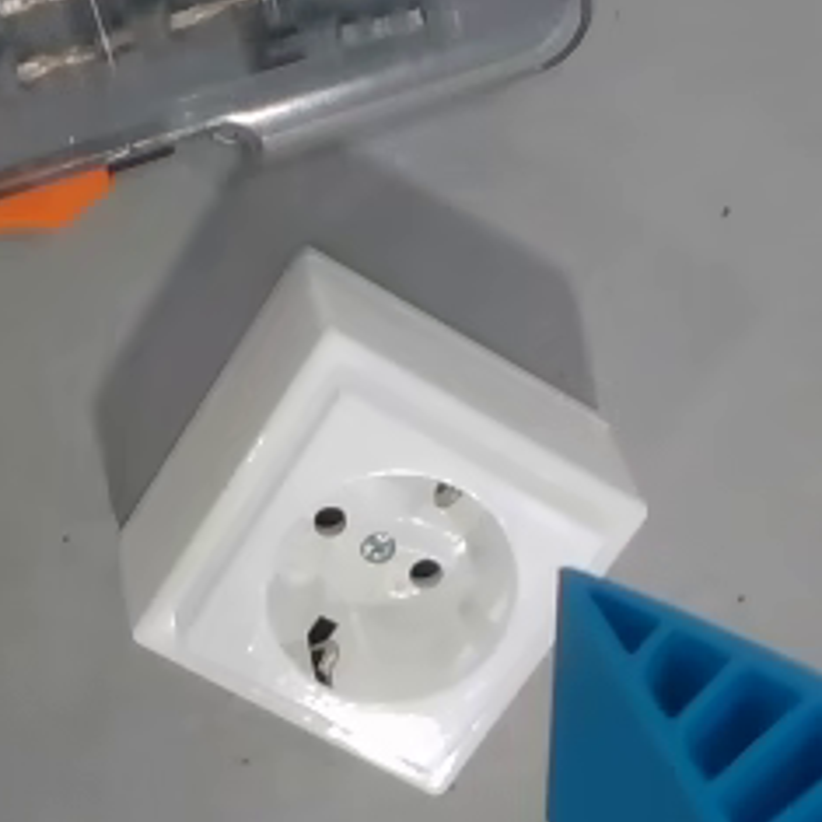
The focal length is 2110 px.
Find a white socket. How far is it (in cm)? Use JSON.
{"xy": [351, 536], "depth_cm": 35.2}
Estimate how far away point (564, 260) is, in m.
0.36
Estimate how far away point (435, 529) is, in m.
0.35
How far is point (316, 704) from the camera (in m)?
0.34
